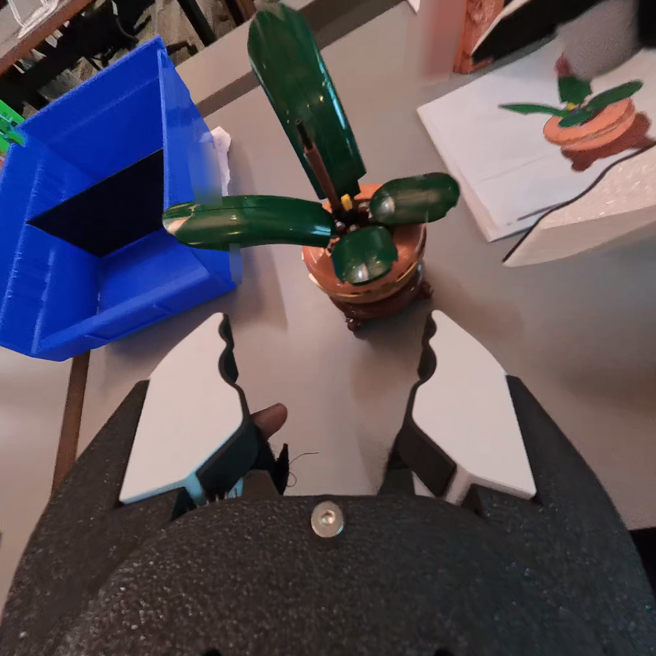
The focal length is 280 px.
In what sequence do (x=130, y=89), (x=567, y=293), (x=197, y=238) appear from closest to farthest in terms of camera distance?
1. (x=197, y=238)
2. (x=567, y=293)
3. (x=130, y=89)

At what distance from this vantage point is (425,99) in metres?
0.286

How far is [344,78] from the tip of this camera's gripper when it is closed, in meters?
0.357

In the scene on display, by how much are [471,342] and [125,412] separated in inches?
4.40

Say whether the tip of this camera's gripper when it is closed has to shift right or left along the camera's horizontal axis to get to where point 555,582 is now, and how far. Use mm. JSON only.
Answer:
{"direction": "right", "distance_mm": 37}

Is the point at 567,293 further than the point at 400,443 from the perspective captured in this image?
Yes

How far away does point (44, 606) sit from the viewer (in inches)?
1.71

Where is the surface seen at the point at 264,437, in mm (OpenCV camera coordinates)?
(-50, 86, 216)

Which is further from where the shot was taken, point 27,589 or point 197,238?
point 197,238

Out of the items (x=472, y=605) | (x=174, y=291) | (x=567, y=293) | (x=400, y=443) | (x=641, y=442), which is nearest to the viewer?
(x=472, y=605)

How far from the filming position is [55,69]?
4.245ft

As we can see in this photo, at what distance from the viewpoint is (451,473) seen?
0.062 meters

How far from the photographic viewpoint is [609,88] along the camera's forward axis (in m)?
0.226

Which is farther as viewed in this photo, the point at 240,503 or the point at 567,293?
the point at 567,293

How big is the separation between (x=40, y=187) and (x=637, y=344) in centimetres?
58.2

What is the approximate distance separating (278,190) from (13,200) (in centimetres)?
28.4

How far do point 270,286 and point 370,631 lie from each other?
0.259 meters

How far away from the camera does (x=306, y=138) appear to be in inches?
4.98

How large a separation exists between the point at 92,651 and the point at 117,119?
497mm

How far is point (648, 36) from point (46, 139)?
1.833 feet

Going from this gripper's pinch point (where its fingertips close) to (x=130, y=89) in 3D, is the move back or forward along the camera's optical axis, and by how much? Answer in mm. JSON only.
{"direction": "forward", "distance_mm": 184}

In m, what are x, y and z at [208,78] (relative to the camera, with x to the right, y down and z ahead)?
(-0.195, -0.406, 0.448)

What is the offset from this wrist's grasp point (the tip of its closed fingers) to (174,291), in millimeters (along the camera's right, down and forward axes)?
(-131, -22, 91)

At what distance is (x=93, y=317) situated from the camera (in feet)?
0.822

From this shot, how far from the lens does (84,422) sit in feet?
0.964

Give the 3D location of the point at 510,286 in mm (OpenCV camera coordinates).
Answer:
(135, -30, 203)

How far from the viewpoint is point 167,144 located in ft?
0.727
